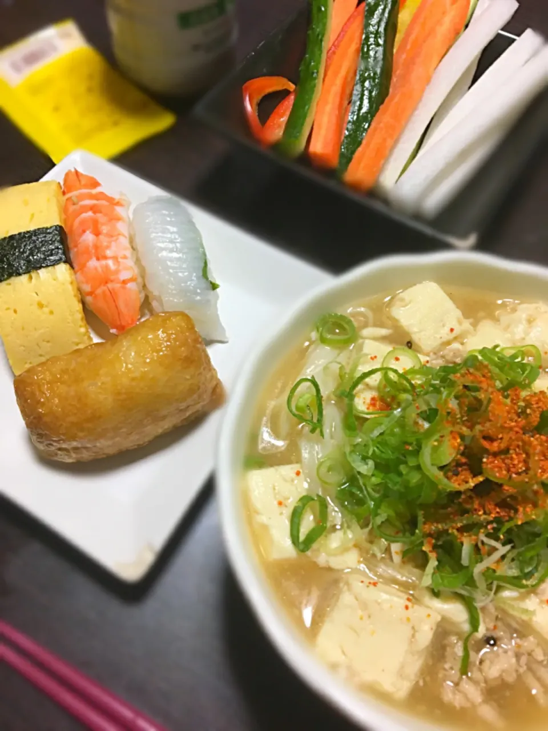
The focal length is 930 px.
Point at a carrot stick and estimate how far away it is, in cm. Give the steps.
Pixel: (336, 96)
Edge pixels: (318, 165), (359, 5)
Apparent span = √((359 − 318)² + (165 − 5)²) = 165 px
Real span ≈ 7.6 cm
Distance from the camera = focal length × real span ÷ apparent span = 930 × 7.6 ÷ 165 = 42.8 cm
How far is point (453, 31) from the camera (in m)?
0.436
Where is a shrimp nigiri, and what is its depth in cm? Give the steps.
Pixel: (102, 251)
Edge pixels: (77, 171), (124, 329)
Apparent span = √((124 − 77)² + (329 − 171)²) = 165 px
Real span ≈ 7.0 cm
Distance from the camera = focal length × real span ÷ apparent span = 930 × 7.0 ÷ 165 = 39.5 cm
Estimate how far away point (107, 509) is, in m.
0.350
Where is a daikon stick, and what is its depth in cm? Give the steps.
Pixel: (459, 174)
Edge pixels: (420, 214), (507, 124)
Apparent span = √((507 − 420)² + (214 − 124)²) = 125 px
Real span ≈ 5.5 cm
Distance from the camera = focal length × real span ÷ apparent span = 930 × 5.5 ÷ 125 = 40.9 cm
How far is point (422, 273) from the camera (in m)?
0.318
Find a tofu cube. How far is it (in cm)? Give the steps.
Pixel: (377, 637)
Edge pixels: (334, 605), (420, 670)
Apparent span = √((420 − 334)² + (670 − 605)²) = 108 px
Real span ≈ 3.3 cm
Distance from the camera = focal length × real span ÷ apparent span = 930 × 3.3 ÷ 108 = 28.4 cm
